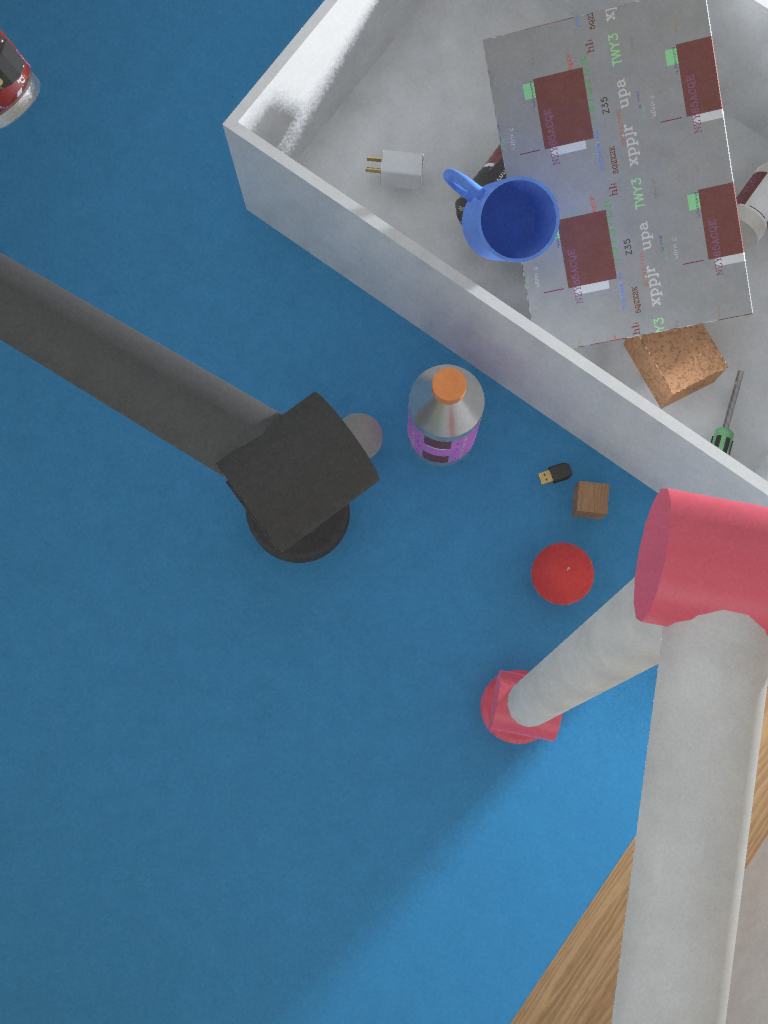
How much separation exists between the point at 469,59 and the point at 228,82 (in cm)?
26.3

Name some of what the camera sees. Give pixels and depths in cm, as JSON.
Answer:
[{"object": "bottle", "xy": [444, 414], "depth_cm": 99.0}, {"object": "box", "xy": [676, 361], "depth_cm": 108.4}]

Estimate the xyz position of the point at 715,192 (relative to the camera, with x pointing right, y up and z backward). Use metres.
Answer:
(0.301, 0.290, -1.005)

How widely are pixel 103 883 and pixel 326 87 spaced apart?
81.7 centimetres

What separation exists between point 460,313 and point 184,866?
22.98 inches

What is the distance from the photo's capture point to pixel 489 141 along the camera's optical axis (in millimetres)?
1186

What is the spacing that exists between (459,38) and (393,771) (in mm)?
784

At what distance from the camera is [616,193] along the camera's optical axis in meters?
1.02

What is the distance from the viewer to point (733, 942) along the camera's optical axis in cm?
40.2

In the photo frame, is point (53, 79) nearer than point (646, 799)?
No

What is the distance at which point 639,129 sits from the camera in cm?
100.7

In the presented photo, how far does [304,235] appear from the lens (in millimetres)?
1130

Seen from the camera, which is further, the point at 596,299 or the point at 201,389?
the point at 596,299

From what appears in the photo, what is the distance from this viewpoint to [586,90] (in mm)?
1009

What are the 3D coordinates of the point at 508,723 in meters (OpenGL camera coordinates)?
(0.108, -0.184, -0.963)

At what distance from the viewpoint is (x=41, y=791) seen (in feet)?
3.49

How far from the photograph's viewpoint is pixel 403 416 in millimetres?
1132

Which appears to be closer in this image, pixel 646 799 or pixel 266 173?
pixel 646 799
